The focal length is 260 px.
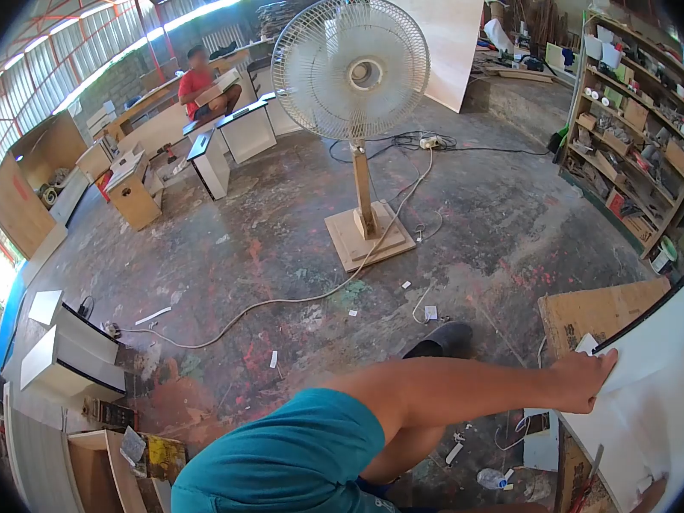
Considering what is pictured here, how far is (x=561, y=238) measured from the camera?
0.967 metres

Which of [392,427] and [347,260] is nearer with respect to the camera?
[392,427]

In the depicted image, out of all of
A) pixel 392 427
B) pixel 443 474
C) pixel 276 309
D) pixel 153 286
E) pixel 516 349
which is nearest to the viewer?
pixel 392 427

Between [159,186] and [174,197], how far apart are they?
329 mm

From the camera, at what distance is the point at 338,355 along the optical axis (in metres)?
0.870

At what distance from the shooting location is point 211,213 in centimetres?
153.4

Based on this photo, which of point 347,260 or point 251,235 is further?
point 251,235

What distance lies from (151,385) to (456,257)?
1513 mm

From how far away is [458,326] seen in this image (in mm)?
761

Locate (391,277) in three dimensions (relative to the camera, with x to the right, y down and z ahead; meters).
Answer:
(0.199, 0.084, 1.040)

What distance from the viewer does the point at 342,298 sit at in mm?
1012

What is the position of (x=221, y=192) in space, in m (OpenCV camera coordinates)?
(-0.772, -0.414, 1.529)

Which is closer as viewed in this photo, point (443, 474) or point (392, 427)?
point (392, 427)

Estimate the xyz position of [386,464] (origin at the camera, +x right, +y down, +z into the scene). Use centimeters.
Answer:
(6.6, 31.5, 30.2)

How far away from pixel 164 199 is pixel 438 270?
6.935 feet

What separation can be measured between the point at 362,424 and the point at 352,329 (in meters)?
0.705

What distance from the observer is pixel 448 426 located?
0.641 m

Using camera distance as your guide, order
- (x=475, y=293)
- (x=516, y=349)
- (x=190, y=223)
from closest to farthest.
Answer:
(x=516, y=349) → (x=475, y=293) → (x=190, y=223)

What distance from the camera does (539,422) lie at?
1.771ft

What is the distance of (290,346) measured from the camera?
3.036ft

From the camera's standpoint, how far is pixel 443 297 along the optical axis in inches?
36.67

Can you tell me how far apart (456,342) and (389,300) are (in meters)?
0.315

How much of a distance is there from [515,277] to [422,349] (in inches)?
20.38
